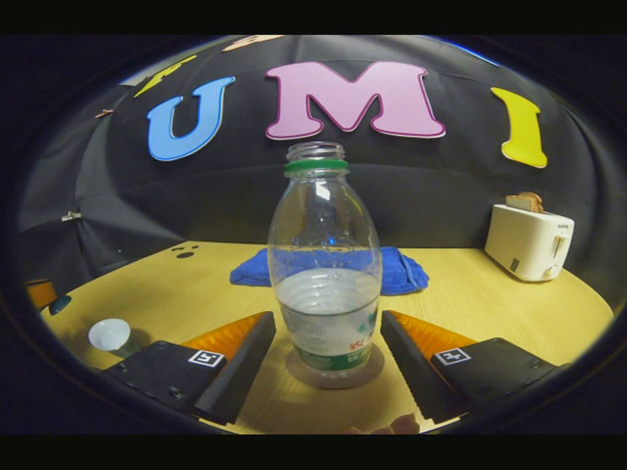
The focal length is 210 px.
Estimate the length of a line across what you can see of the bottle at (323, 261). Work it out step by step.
Physical size ≈ 6.6 cm
Edges: (269, 269), (380, 253)
Apparent size = √((380 - 269)² + (269 - 253)²) = 112 px
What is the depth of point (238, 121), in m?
0.369
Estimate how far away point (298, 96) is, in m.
0.340
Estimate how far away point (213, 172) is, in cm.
43.4
